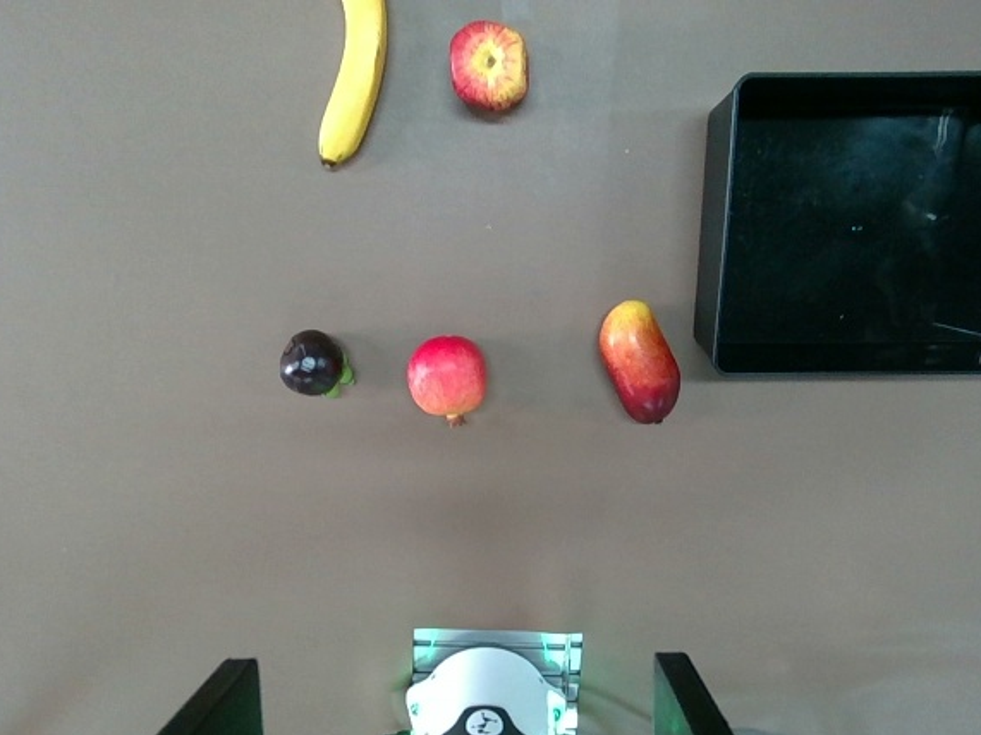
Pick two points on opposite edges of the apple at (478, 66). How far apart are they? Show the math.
Real size ≈ 6.3 cm
Opposite edges: (450, 66), (526, 66)
Apparent size = 526 - 450 = 76 px
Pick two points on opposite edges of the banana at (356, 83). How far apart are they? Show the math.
Real size ≈ 3.7 cm
Opposite edges: (335, 80), (378, 87)
Apparent size = sqrt((378 - 335)^2 + (87 - 80)^2) = 44 px
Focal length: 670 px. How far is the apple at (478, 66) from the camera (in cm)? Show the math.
Depth = focal length * real size / apparent size = 670 * 6.3 / 76 = 55.5 cm
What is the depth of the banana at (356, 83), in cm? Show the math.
Depth = focal length * real size / apparent size = 670 * 3.7 / 44 = 56.3 cm
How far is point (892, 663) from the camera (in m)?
0.784
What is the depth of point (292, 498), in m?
0.721
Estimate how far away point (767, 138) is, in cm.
61.2
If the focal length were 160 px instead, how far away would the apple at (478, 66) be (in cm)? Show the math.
Depth = focal length * real size / apparent size = 160 * 6.3 / 76 = 13.3 cm
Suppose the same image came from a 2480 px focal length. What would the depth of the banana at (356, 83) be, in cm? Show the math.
Depth = focal length * real size / apparent size = 2480 * 3.7 / 44 = 208.5 cm
